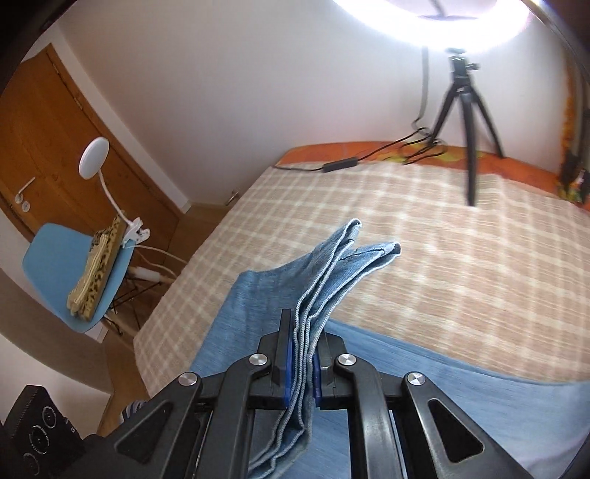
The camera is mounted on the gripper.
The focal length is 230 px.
How far back from point 360,259 is point 254,214 along the optical axis? about 28.4 centimetres
Report the depth value at point 277,348. about 8.6 centimetres
Depth order question: does point 389,342 come after point 339,275 going away from the camera? Write 1 for yes and 0 for no. 1
How much distance separates the camera from point 399,269? about 21.9 centimetres
Range to point 186,123? about 65.7 centimetres
Point 399,269 is how far from point 339,275? about 12.4 centimetres
Quick check: how far is point 360,259 from point 389,342? about 10.6 centimetres
